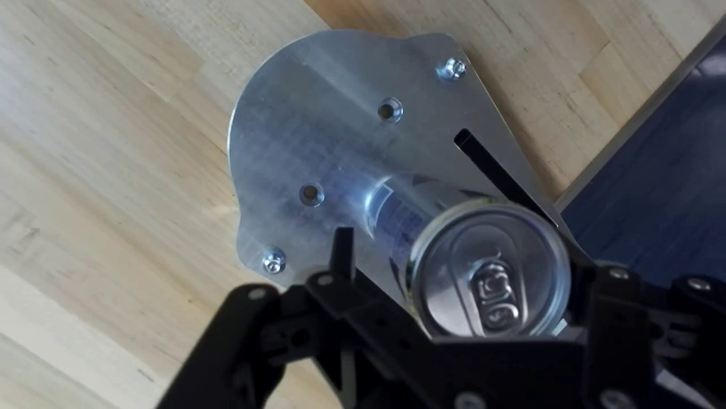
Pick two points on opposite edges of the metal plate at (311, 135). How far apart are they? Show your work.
Real size ~ 17.6 cm
Opposite edges: (240, 220), (494, 105)
Size in the image = sqrt((494 - 240)**2 + (220 - 105)**2) = 279 px
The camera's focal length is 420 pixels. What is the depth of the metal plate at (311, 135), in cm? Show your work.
Distance = focal length * real size / size in the image = 420 * 17.6 / 279 = 26.5 cm
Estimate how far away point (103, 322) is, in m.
0.264
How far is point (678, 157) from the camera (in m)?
1.272
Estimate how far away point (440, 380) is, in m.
0.075
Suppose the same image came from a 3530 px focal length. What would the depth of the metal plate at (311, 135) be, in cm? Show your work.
Distance = focal length * real size / size in the image = 3530 * 17.6 / 279 = 222.7 cm
